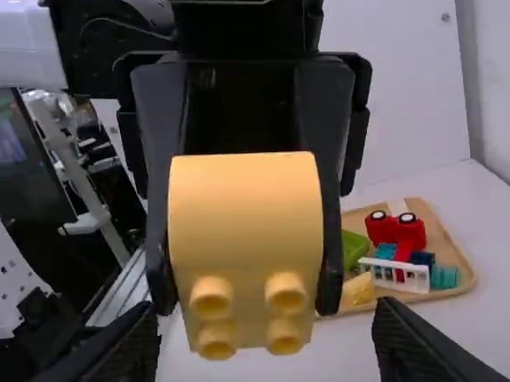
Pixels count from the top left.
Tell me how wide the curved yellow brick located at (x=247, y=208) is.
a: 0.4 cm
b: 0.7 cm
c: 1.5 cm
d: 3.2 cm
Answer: d
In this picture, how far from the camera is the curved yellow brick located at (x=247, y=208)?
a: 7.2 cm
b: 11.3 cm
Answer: a
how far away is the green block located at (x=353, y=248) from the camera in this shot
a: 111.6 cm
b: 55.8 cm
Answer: b
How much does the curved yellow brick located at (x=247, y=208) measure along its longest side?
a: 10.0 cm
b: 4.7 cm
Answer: b
